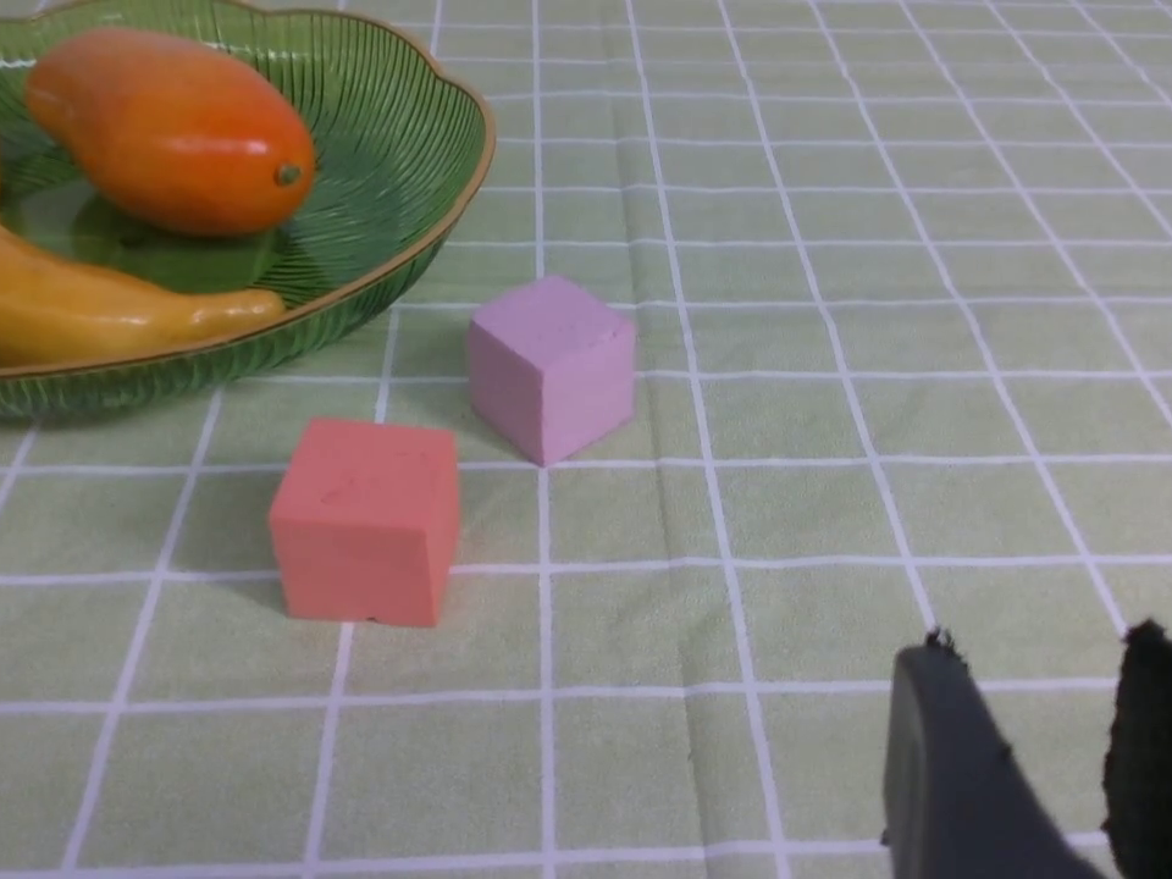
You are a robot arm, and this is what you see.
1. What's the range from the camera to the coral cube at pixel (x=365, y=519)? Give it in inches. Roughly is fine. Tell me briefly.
Depth: 10 inches.
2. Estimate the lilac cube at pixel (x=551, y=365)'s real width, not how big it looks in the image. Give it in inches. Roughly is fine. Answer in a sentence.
That'd be about 2 inches.
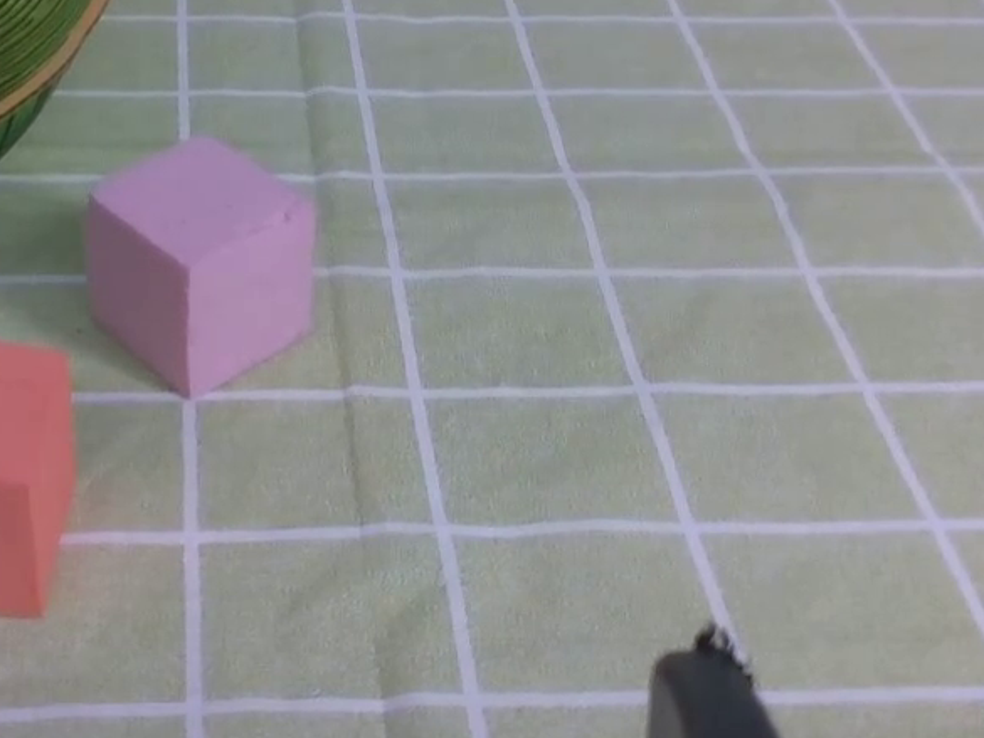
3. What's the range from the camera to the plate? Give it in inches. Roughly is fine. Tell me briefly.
Depth: 17 inches.
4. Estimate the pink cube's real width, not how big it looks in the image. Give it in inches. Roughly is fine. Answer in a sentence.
That'd be about 2 inches.
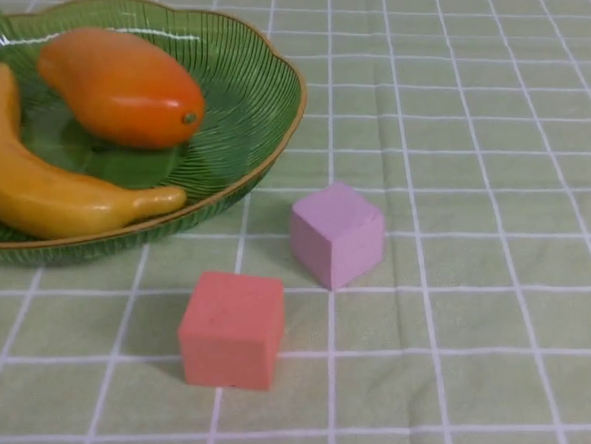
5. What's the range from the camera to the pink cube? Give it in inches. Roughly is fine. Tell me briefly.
Depth: 13 inches.
